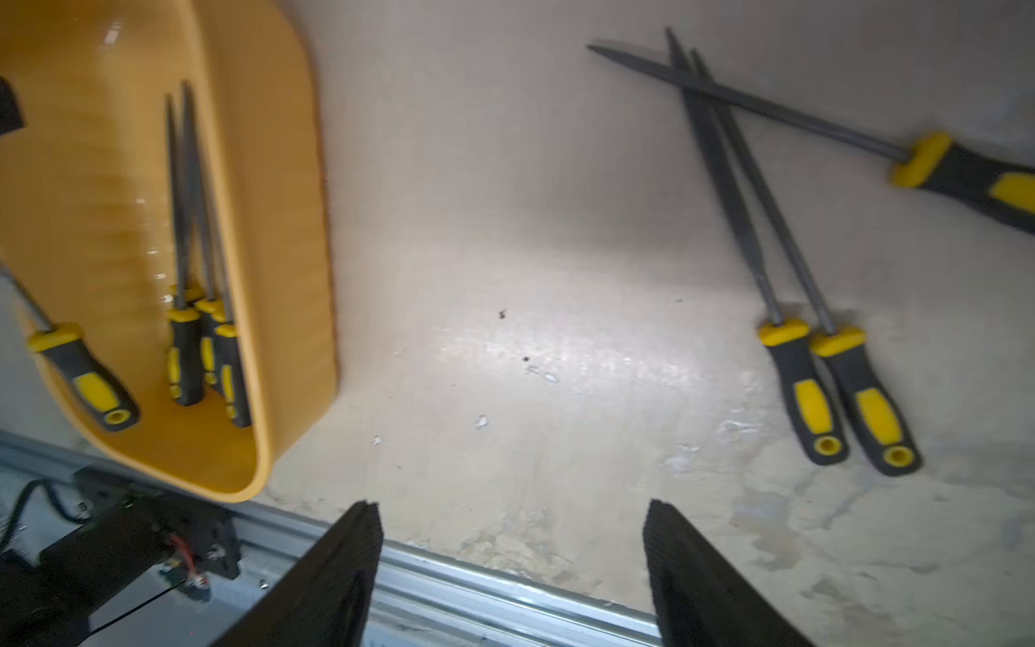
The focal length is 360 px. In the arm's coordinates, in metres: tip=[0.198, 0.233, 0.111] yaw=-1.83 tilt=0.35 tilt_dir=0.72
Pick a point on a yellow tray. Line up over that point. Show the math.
Yellow tray: pixel (95, 59)
Spot straight below the gripper: (571, 372)
Error right in the image ≈ -0.269 m
Error up in the image ≈ 0.148 m
Image right, in the arm's axes = (cos(yaw), sin(yaw)) = (cos(-1.83), sin(-1.83)) = (-0.256, -0.967)
Image up, in the arm's axes = (-sin(yaw), cos(yaw)) = (0.967, -0.256)
Move = error right × image right + error up × image up = -0.269 × (-0.256, -0.967) + 0.148 × (0.967, -0.256) = (0.212, 0.222) m
Target = tip + move = (0.198, 0.233) + (0.212, 0.222) = (0.410, 0.455) m
Distance to move = √(0.212² + 0.222²) = 0.307 m
Lined up to begin with (within 0.02 m)? 0.307 ≥ 0.02, so no
